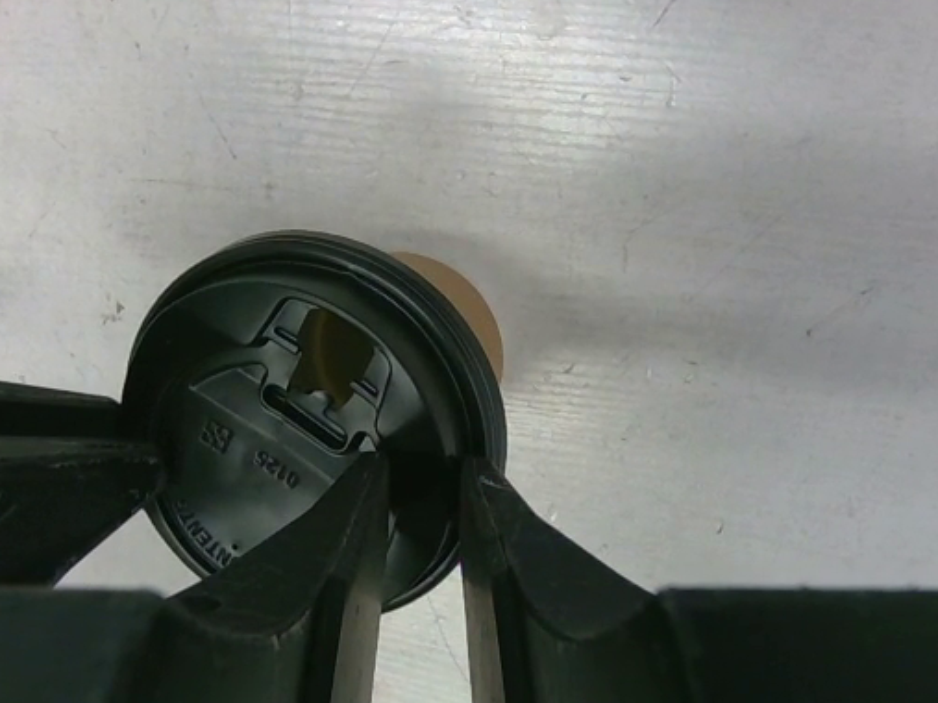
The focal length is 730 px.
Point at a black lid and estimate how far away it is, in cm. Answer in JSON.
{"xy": [300, 354], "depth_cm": 14.7}
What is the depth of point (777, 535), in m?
0.23
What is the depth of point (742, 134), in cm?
20.2
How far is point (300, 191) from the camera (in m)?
0.24
